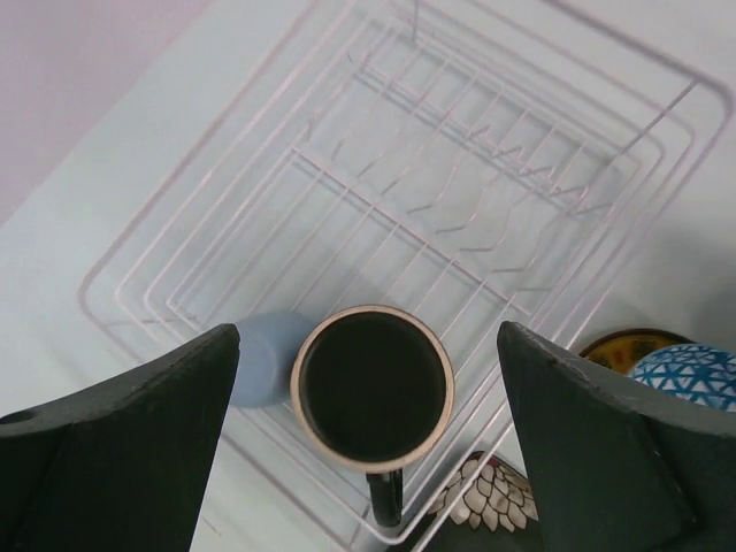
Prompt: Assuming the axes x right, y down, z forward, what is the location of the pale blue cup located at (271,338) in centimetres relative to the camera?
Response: [-6.7, 3.9, 30.0]

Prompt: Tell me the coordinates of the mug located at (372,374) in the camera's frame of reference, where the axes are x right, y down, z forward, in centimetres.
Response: [0.0, 5.9, 28.3]

